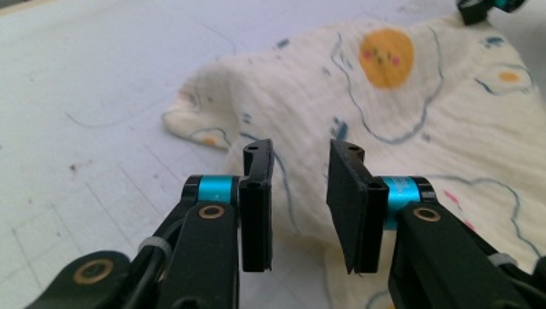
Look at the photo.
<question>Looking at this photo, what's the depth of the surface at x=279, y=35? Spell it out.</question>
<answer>eleven inches</answer>
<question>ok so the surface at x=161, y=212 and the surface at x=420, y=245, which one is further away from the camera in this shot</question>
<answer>the surface at x=161, y=212</answer>
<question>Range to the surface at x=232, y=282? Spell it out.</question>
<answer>two inches</answer>
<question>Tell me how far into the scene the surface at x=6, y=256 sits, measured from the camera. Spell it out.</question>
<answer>six inches</answer>
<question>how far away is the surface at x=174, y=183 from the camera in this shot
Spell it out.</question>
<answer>seven inches</answer>
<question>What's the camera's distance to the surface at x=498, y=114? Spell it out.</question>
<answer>seven inches</answer>
